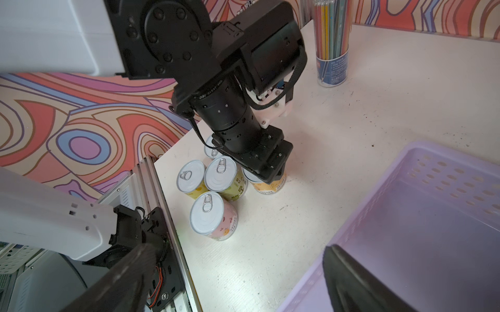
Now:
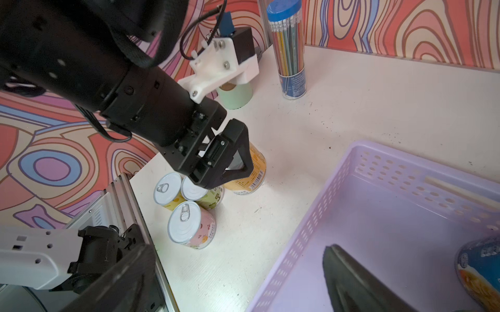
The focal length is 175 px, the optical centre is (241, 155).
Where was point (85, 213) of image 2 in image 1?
[113, 191]
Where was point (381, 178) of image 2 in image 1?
[440, 188]
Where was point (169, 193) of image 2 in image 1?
[192, 181]
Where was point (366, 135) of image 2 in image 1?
[421, 133]
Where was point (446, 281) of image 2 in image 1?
out of view
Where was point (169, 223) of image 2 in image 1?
[191, 212]
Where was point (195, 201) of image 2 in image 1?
[218, 192]
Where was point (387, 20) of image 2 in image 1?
out of view
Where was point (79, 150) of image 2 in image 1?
[109, 131]
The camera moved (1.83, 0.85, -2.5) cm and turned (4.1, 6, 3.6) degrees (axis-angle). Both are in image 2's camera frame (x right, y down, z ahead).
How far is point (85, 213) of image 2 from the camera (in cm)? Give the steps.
Match in image 1: (113, 191)
Lens distortion: small
With the camera's turn undone = (113, 191) rotated by (-4.1, -6, -3.6) degrees = (83, 218)
Disparity in y = 218 - 213 = 5 px, too small to triangulate
Estimated depth ~ 54.0 cm
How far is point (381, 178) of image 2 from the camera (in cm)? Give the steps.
Match in image 1: (440, 188)
Lens distortion: small
With the camera's turn undone = (440, 188) rotated by (-4.1, -6, -3.6) degrees = (406, 186)
Disparity in x = 406 - 381 = 25 px
Pixels from centre = 406 - 241 = 165 px
Depth = (focal length * move right - pixels from centre * move ahead) / disparity = (175 * 1.83 - 165 * (-2.5)) / 25 = (320.25 - (-412.5)) / 25 = 732.75 / 25 = 29.3 cm
